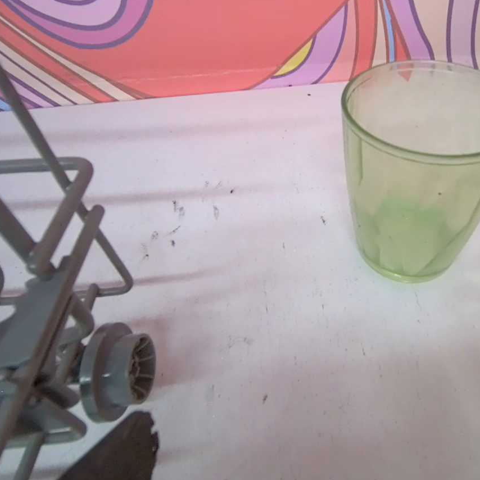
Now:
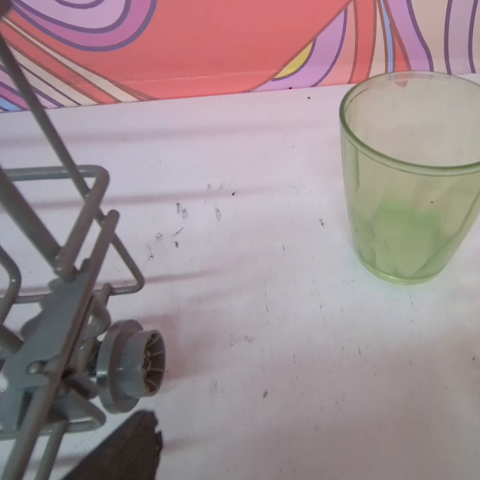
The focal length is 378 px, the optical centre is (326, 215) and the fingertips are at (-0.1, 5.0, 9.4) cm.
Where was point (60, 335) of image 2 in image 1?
[33, 338]
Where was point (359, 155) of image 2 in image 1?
[362, 144]
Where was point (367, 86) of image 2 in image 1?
[369, 76]
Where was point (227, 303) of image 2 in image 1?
[225, 304]
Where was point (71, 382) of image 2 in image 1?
[44, 390]
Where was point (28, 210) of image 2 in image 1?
out of view
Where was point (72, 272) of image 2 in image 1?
[48, 270]
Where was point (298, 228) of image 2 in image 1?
[298, 226]
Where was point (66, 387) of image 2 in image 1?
[38, 395]
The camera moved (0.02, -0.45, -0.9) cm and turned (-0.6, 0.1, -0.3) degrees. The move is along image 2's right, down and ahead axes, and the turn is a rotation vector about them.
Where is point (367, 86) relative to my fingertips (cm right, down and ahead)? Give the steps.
Match in image 1: (369, 76)
Lens distortion: small
With the camera's turn undone = (369, 76) rotated by (0.6, -0.1, 0.3) degrees = (369, 72)
Shift in y = 72 - 86 = -14 px
Pixels from centre = 72 - 215 = -143 px
Depth = (focal length × move down - pixels from centre × move ahead) / shift = (378 × (-0.45) - (-143) × (-0.9)) / (-14) = (-170.1 - 128.7) / (-14) = -298.8 / (-14) = 21.3 cm
Right of the camera ≈ 2.3 cm
Down from the camera ≈ -6.9 cm
From the fingertips = (right, down, depth) - fingertips = (2.3, -6.9, 21.3) - (-0.1, 5.0, 9.4) = (2.4, -11.9, 11.9) cm
Between the fingers? no
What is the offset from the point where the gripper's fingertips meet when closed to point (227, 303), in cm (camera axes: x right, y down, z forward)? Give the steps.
Match in image 1: (225, 304)
Lens distortion: small
With the camera's turn undone = (225, 304) rotated by (0.6, -0.1, 0.3) degrees = (224, 299)
Shift in y = 299 - 303 = -4 px, too small to triangulate
Estimated depth ≈ 21.7 cm
Right of the camera ≈ -5.6 cm
Down from the camera ≈ 4.7 cm
From the fingertips = (right, down, depth) - fingertips = (-5.6, 4.7, 21.7) - (-0.1, 5.0, 9.4) = (-5.5, -0.3, 12.3) cm
Between the fingers? no
